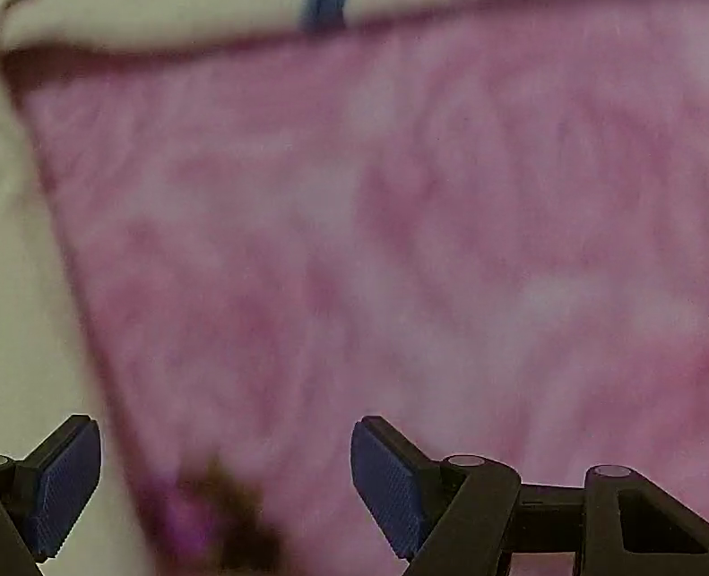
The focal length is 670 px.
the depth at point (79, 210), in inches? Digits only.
9.6

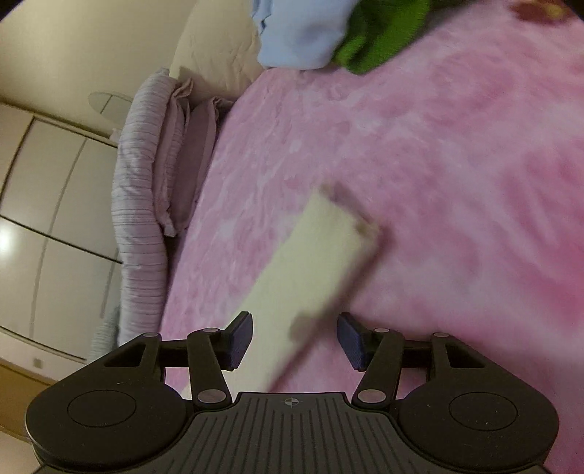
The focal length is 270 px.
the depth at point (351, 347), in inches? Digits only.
4.1

